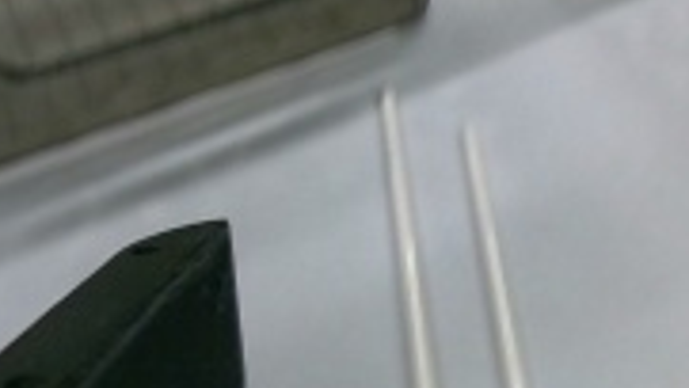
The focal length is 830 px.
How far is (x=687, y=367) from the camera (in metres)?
0.20

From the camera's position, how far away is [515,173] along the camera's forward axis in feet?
0.76

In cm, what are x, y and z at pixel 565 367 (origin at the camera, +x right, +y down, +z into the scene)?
(5.6, 4.4, 20.4)

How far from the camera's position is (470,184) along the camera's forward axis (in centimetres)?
22.9

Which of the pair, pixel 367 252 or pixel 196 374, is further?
pixel 367 252

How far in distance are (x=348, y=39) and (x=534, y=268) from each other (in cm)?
8.6

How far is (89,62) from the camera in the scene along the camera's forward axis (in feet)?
0.69

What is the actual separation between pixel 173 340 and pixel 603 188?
0.566 ft

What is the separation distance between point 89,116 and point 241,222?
46 mm

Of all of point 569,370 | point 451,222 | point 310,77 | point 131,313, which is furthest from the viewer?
point 310,77

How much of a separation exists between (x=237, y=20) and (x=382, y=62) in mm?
49

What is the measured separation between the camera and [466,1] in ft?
0.85

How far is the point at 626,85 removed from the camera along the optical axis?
0.801 feet

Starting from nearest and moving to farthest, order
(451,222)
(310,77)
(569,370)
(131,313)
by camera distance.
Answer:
(131,313) < (569,370) < (451,222) < (310,77)

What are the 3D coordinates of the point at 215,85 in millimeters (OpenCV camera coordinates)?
(-34, -30, 238)

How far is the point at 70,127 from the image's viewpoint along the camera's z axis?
0.23 metres

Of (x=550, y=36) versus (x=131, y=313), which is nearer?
(x=131, y=313)

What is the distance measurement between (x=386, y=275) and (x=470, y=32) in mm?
85

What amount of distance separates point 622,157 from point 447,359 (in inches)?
3.16

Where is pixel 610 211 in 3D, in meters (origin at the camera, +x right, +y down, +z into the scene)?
(0.075, 0.005, 0.224)

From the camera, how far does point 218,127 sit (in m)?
0.24

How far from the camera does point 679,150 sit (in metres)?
0.23

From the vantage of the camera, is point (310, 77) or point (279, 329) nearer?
point (279, 329)
